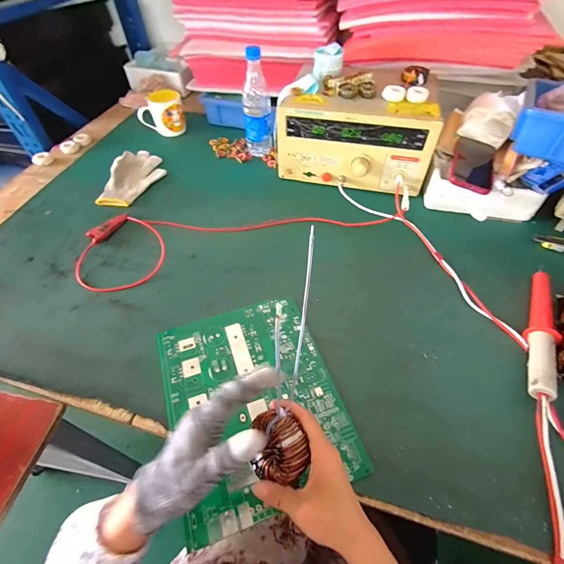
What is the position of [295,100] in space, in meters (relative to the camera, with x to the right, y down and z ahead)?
(0.027, -0.369, 0.657)

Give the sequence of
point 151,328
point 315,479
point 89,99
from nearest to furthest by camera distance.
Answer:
point 315,479, point 151,328, point 89,99

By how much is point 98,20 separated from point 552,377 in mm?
1564

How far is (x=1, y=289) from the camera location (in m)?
0.562

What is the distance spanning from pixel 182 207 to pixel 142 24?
87.9 cm

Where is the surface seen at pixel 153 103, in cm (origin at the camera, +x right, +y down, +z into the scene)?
(-34.4, -47.6, 85.9)

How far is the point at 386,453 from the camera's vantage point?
16.00 inches

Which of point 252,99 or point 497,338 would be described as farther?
point 252,99

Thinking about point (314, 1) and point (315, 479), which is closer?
point (315, 479)

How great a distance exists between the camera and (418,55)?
0.720 meters

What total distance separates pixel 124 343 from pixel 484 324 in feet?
1.847

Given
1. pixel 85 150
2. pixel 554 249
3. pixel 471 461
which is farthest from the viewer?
pixel 85 150

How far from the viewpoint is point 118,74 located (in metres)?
1.250

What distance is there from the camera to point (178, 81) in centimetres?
103.3

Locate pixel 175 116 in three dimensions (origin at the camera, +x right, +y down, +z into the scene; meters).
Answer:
(-0.287, -0.444, 0.865)

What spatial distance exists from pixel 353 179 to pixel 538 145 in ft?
1.053

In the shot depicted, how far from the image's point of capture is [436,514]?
1.189 ft

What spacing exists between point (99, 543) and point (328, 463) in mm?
203

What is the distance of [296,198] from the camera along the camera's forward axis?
781 mm

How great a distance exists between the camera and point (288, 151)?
70.2 centimetres

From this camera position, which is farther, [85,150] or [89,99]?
[89,99]

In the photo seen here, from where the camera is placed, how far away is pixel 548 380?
41.0 cm

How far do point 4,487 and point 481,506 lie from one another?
0.562 m
